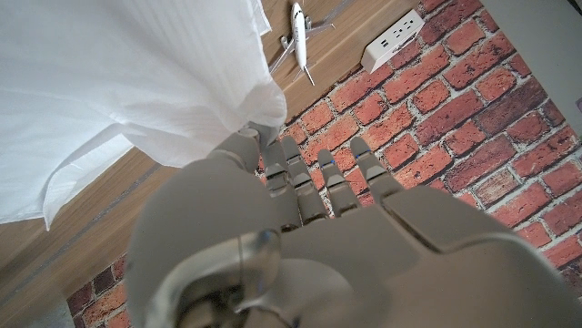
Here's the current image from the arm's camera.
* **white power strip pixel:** (392, 38)
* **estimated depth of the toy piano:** Not in this picture.
